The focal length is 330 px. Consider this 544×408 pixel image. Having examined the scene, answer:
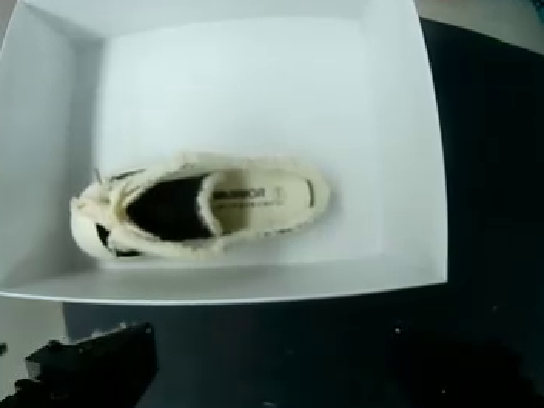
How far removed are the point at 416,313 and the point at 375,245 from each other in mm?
101

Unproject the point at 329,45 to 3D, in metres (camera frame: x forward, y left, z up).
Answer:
(0.347, -0.067, 0.187)

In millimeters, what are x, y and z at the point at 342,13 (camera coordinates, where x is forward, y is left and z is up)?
(336, -85, 229)

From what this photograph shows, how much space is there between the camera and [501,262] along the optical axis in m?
0.343

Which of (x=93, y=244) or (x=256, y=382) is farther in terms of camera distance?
(x=256, y=382)

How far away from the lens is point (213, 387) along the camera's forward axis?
0.335 metres

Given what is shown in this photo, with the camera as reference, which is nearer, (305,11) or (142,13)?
(142,13)

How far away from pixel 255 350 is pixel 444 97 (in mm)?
377

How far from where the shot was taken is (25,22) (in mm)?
226

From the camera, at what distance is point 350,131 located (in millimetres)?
344

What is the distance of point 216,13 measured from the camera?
328 millimetres

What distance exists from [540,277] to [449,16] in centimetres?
131.7

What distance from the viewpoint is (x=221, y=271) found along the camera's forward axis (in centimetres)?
31.3

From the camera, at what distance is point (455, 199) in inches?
13.61

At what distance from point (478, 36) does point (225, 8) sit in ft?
1.149

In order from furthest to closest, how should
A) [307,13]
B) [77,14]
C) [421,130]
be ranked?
[307,13]
[77,14]
[421,130]

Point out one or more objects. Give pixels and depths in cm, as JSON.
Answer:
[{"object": "cream shoe", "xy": [202, 207], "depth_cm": 25.7}, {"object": "white box", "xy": [218, 10], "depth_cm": 32.2}]

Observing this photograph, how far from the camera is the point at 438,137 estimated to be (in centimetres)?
20.4
